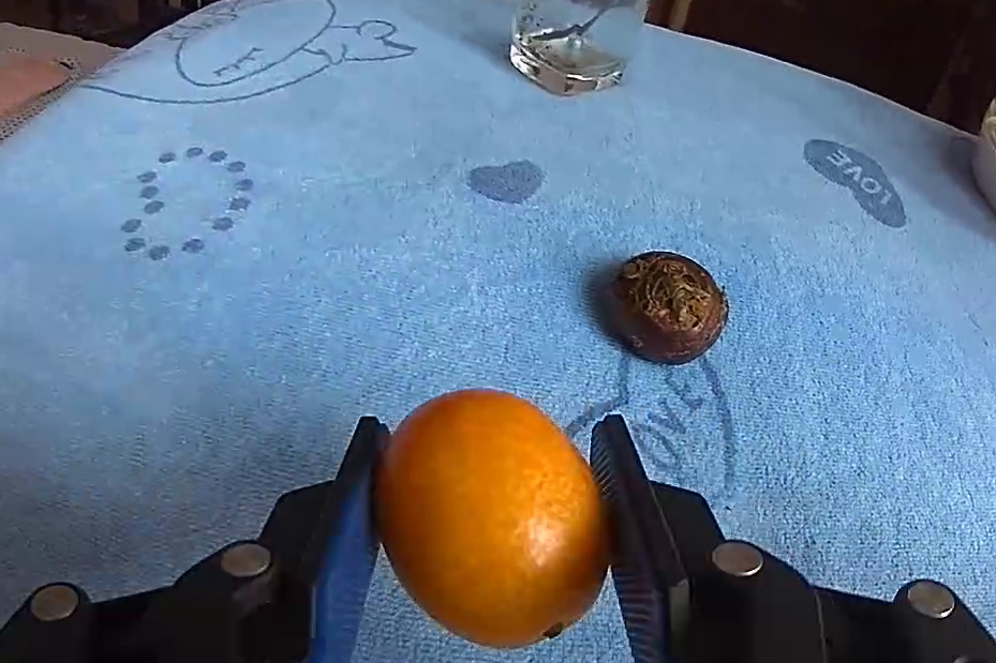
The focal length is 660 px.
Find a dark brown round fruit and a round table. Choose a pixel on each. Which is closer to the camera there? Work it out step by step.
Dark brown round fruit: pixel (670, 306), depth ≈ 20.8 cm
Round table: pixel (70, 417), depth ≈ 15.7 cm
Depths: 15.7 < 20.8
Closer to the camera: round table
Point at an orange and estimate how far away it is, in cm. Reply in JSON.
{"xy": [493, 518], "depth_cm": 8.8}
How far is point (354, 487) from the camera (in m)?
0.094
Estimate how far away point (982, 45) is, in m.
1.104
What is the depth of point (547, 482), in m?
0.093
